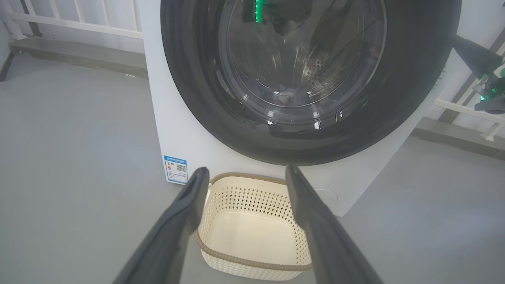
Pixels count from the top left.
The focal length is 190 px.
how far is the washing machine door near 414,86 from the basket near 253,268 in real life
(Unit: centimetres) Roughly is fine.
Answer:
43 centimetres
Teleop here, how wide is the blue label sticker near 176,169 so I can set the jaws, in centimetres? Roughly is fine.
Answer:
7 centimetres
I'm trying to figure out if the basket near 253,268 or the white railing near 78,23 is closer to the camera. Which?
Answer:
the basket
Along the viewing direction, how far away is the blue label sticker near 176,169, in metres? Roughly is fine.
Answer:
0.56 metres
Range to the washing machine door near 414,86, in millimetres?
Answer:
304 millimetres
